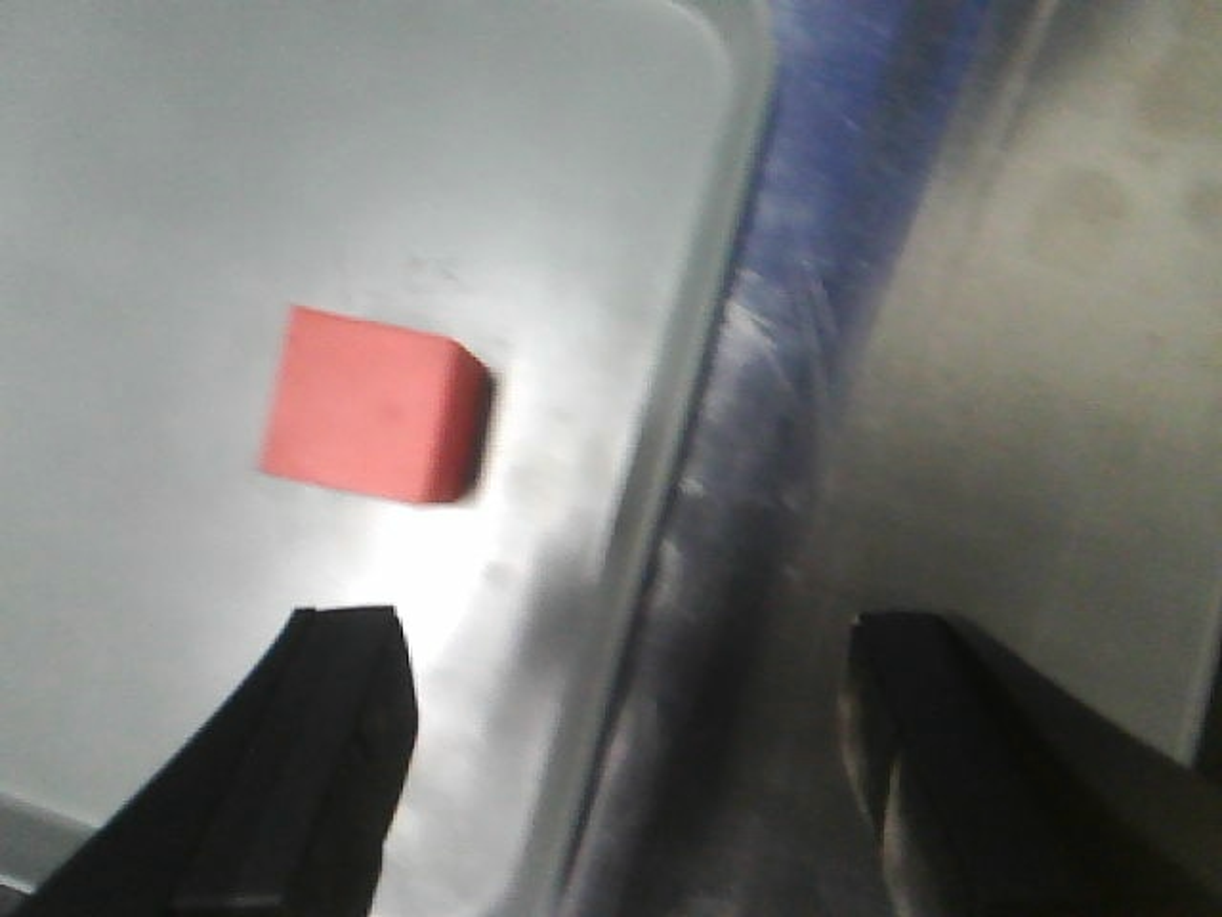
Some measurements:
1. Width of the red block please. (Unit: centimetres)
4.4cm
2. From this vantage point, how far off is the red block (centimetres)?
18.4cm
